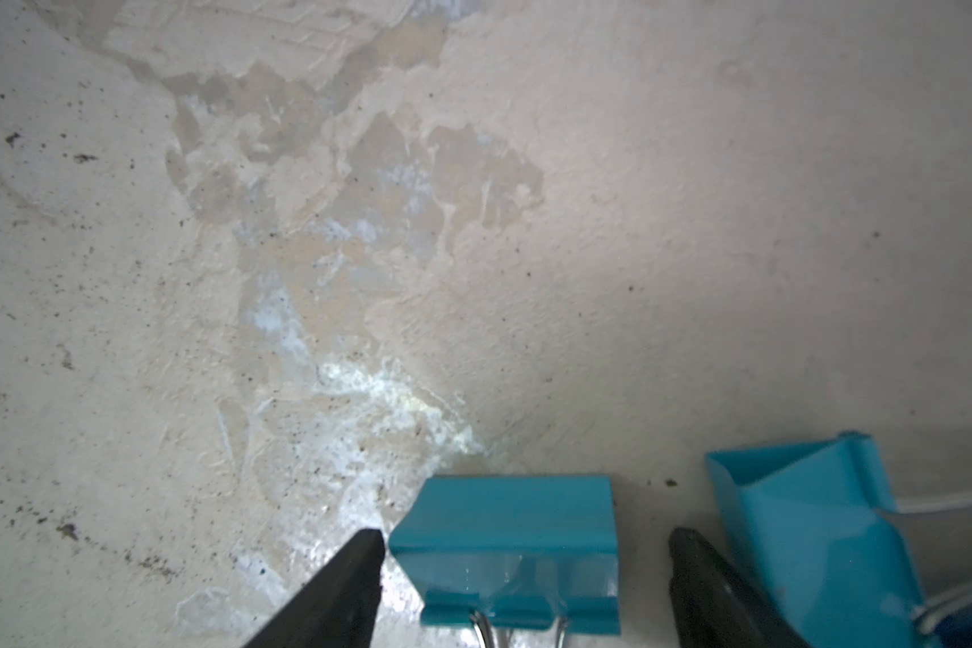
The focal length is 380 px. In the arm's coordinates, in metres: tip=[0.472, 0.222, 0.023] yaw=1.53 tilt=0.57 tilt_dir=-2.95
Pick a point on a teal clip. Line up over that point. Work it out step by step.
Teal clip: at (510, 518)
Going straight down, the gripper lands at: (527, 556)
Error right in the picture ≈ -0.002 m
Error up in the picture ≈ 0.011 m
Picture right, in the arm's axes = (cos(yaw), sin(yaw)) = (cos(1.53), sin(1.53)) = (0.041, 0.999)
Picture up, in the arm's axes = (-sin(yaw), cos(yaw)) = (-0.999, 0.041)
Move = error right × picture right + error up × picture up = -0.002 × (0.041, 0.999) + 0.011 × (-0.999, 0.041) = (-0.011, -0.002) m
New position = tip + move = (0.472, 0.222) + (-0.011, -0.002) = (0.461, 0.220) m
Length of the move = √((-0.011)² + (-0.002)²) = 0.011 m
Already lined up (within 0.02 m)? 0.011 < 0.02, so yes
